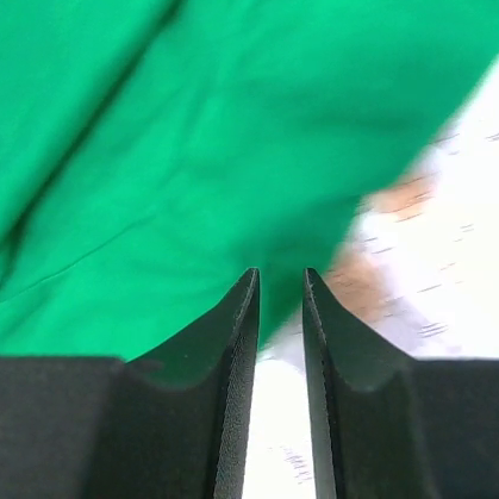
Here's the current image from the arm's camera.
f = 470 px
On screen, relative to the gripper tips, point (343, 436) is lower.
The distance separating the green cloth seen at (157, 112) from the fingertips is 7.9 cm.
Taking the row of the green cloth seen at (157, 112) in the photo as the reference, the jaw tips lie below it.
